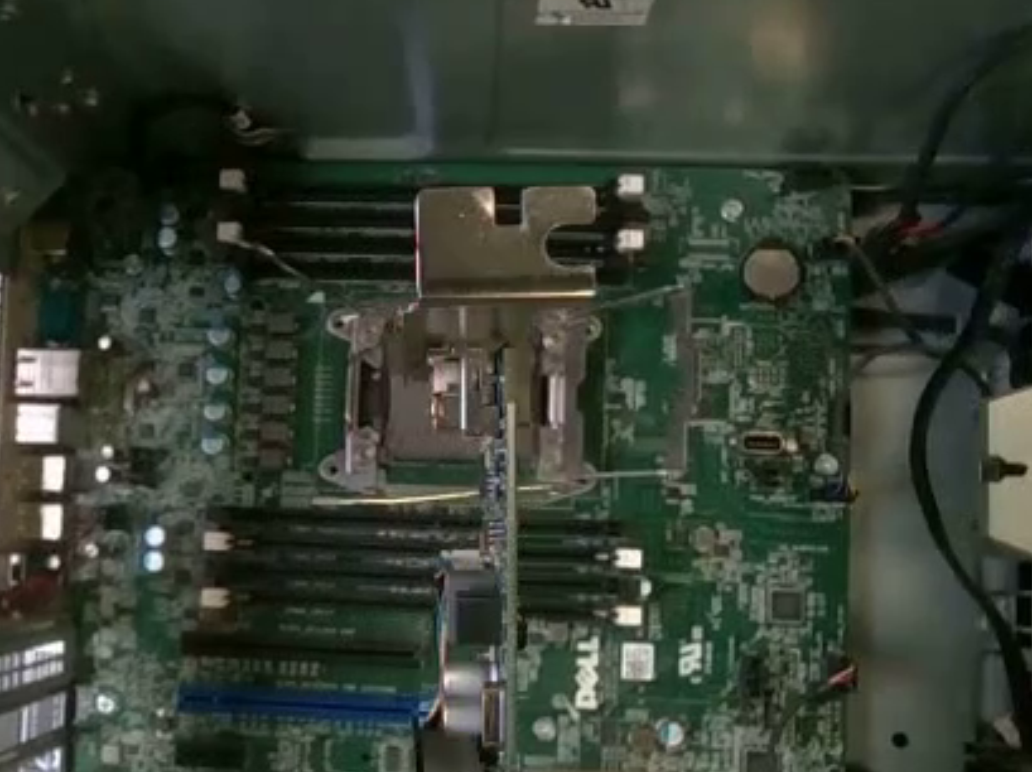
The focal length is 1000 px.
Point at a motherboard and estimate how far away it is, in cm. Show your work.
Pixel: (283, 470)
Opposite edges: (74, 563), (846, 570)
Size in pixels = sqrt((846 - 74)^2 + (570 - 563)^2) = 772 px
Actual size: about 28.6 cm
Distance = focal length * actual size / size in pixels = 1000 * 28.6 / 772 = 37.0 cm
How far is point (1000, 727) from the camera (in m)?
0.340
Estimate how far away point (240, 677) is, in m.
0.372
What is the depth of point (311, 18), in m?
0.278
